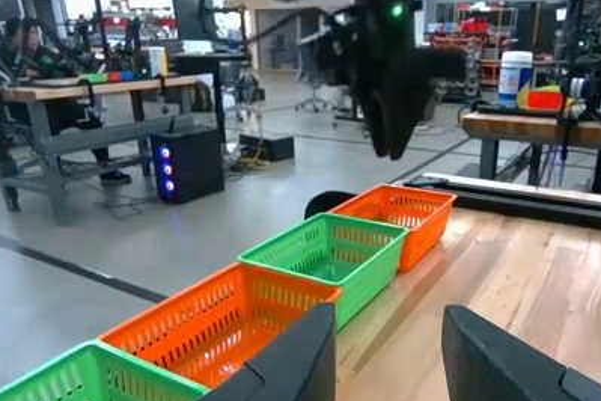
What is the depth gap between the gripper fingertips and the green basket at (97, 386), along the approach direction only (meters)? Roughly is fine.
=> about 0.17 m
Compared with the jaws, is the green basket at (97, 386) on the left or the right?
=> left
